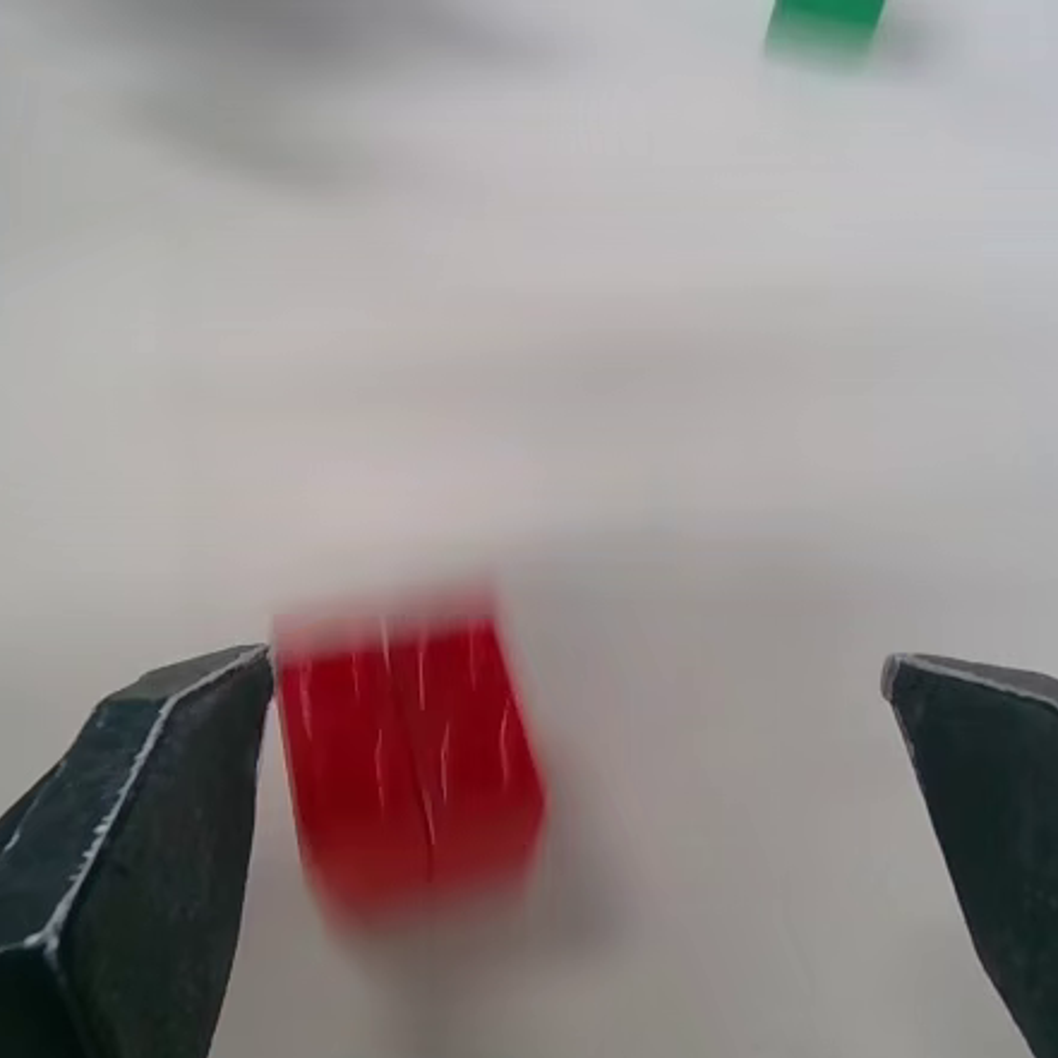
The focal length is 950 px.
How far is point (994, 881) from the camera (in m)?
0.083
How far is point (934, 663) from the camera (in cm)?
9.5
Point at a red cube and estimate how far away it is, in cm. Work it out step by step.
Pixel: (406, 764)
Endpoints: (387, 624), (436, 898)
Span in the image = sqrt((436 - 387)**2 + (898 - 624)**2) = 278 px
Physical span ~ 3.8 cm
Depth = focal length * physical span / span in the image = 950 * 3.8 / 278 = 13.0 cm
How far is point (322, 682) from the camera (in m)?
0.126
